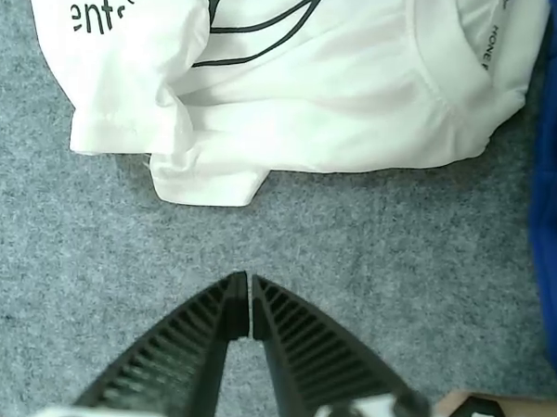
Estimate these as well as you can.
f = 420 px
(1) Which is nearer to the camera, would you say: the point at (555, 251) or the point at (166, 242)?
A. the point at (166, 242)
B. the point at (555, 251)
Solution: B
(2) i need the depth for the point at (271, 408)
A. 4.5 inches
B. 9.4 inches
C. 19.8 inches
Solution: B
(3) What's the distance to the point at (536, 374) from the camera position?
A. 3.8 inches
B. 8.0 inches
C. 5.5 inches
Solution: B
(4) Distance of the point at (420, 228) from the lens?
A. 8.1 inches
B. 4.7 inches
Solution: A
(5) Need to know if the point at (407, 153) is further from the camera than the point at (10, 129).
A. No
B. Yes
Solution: A
